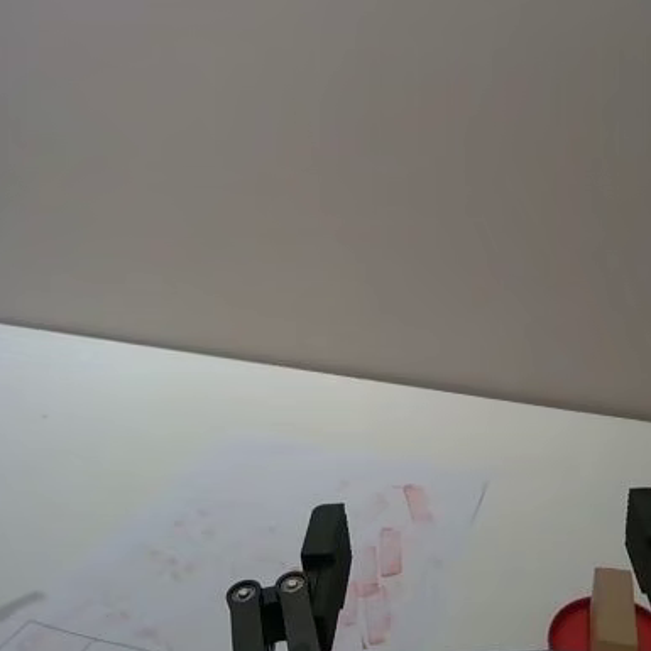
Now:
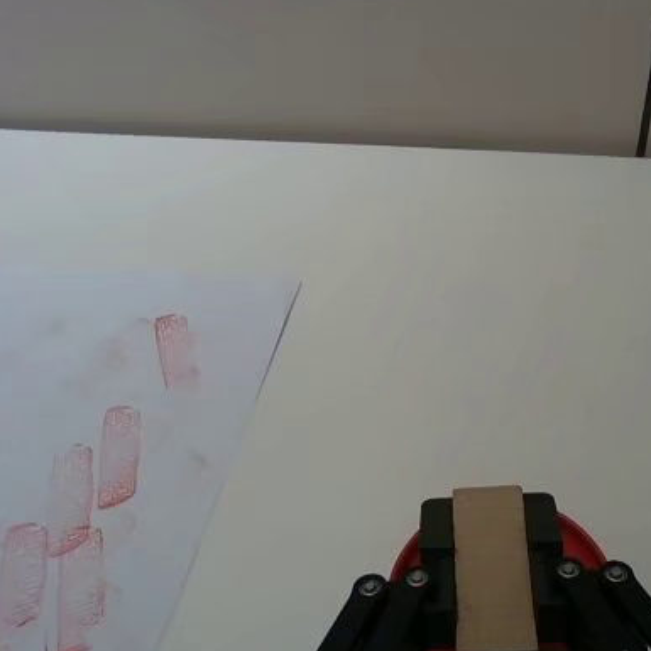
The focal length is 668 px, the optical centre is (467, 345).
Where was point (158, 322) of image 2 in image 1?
[405, 487]
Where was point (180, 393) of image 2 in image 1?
[422, 526]
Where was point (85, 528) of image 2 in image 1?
[376, 585]
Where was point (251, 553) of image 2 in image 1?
[469, 610]
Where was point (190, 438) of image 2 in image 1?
[430, 550]
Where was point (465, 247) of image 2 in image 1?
[589, 469]
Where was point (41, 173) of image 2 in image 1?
[327, 397]
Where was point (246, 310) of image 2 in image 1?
[457, 487]
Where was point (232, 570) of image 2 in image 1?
[459, 617]
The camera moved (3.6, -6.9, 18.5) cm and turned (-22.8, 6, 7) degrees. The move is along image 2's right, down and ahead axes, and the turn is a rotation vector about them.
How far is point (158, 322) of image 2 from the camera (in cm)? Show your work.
In image 1: (405, 487)
Lens distortion: small
With the camera's turn undone = (405, 487) rotated by (22.8, -6, -7) degrees = (335, 229)
Disparity in x = 335 - 158 = 177 px
Pixels from centre = 335 - 467 = -132 px
Depth = (focal length * move right - pixels from centre * move ahead) / disparity = (668 * 3.6 - (-132) * 18.5) / 177 = (2404.8 - (-2442)) / 177 = 4846.8 / 177 = 27.4 cm
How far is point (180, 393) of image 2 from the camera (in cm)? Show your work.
In image 1: (422, 526)
Lens distortion: small
With the camera's turn undone = (422, 526) rotated by (22.8, -6, -7) degrees = (358, 265)
Disparity in x = 358 - 180 = 178 px
Pixels from centre = 358 - 467 = -109 px
Depth = (focal length * move right - pixels from centre * move ahead) / disparity = (668 * 3.6 - (-109) * 18.5) / 178 = (2404.8 - (-2016.5)) / 178 = 4421.3 / 178 = 24.8 cm
